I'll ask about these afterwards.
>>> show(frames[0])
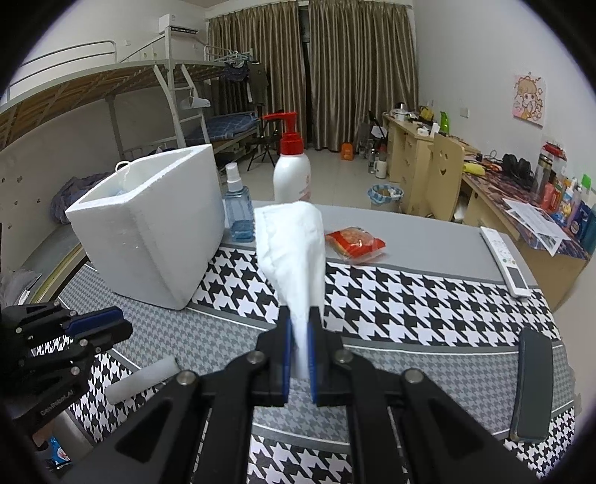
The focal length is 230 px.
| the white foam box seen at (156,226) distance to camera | 199mm |
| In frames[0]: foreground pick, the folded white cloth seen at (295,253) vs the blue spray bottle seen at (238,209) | The folded white cloth |
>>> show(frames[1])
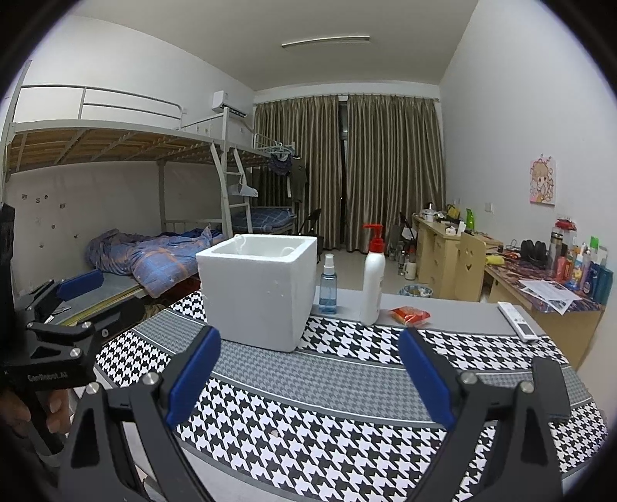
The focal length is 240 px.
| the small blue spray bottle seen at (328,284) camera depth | 492mm |
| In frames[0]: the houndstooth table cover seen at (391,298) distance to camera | 267mm |
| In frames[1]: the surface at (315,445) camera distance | 205mm |
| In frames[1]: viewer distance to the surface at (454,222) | 2493mm |
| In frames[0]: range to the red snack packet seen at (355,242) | 317mm |
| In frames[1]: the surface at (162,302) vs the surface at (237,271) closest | The surface at (237,271) |
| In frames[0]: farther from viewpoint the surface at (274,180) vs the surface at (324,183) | The surface at (324,183) |
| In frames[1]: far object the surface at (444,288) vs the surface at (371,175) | The surface at (371,175) |
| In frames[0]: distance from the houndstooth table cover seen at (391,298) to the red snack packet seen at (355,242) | 94mm |
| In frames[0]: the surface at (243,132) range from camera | 2901mm |
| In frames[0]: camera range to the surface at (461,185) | 783mm |
